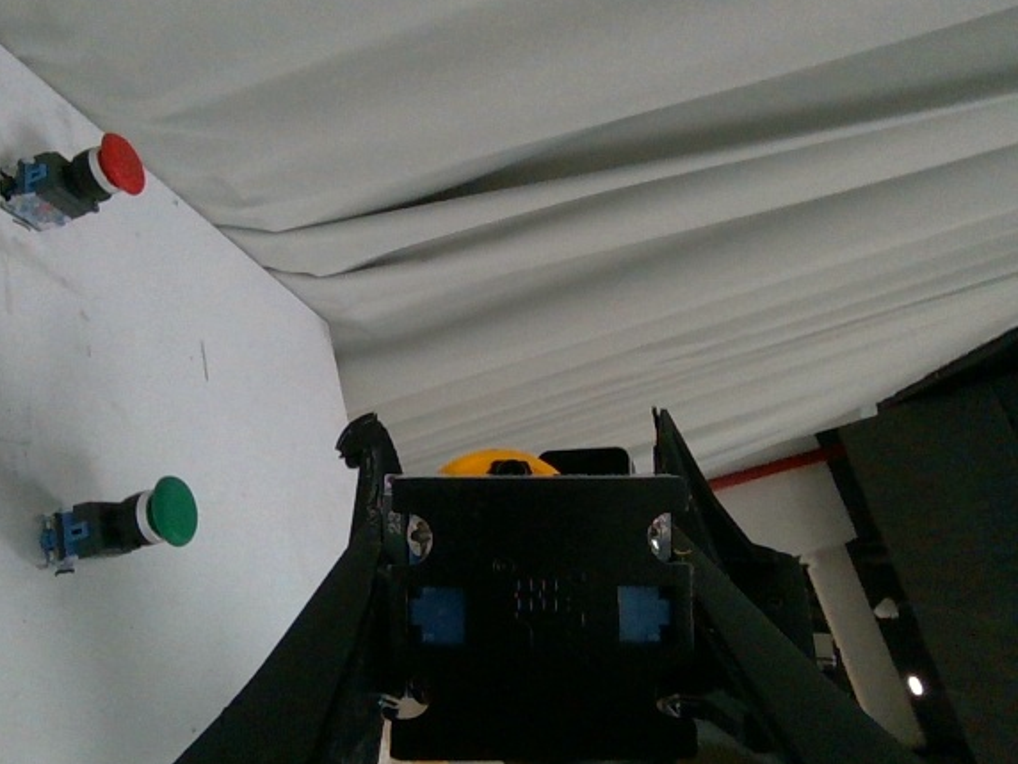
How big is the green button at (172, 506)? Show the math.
Physical span ≈ 3.5 cm
Edge pixels: (172, 476), (172, 544)
Apparent span = 544 - 476 = 68 px
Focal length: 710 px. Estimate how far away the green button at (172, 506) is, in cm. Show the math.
Distance from the camera = focal length × physical span / apparent span = 710 × 3.5 / 68 = 36.5 cm
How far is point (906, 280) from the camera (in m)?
1.14
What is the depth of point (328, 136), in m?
0.59
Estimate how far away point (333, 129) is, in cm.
58.7
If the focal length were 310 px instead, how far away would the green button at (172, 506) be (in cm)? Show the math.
Distance from the camera = focal length × physical span / apparent span = 310 × 3.5 / 68 = 16.0 cm
